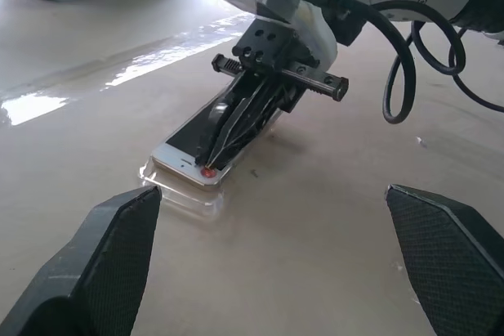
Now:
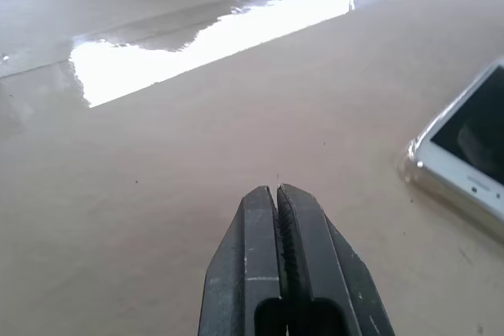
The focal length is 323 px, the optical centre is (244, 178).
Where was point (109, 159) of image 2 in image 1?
[4, 148]
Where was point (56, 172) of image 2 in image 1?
out of view
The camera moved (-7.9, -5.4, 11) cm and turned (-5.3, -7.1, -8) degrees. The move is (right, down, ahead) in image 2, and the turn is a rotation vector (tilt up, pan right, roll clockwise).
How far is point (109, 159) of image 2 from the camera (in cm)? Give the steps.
In image 1: (4, 148)
Lens distortion: small
With the camera's turn undone = (4, 148) rotated by (5.3, 7.1, 8) degrees = (66, 92)
Disparity in y = 92 - 159 = -67 px
Pixels from centre = 92 - 178 = -86 px
Depth = (focal length * move down - pixels from centre * move ahead) / disparity = (323 * (-5.4) - (-86) * 11) / (-67) = (-1744.2 - (-946)) / (-67) = -798.2 / (-67) = 11.9 cm
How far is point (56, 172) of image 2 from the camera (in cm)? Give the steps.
In image 1: out of view, so can't triangulate
Estimated depth ≈ 11.3 cm
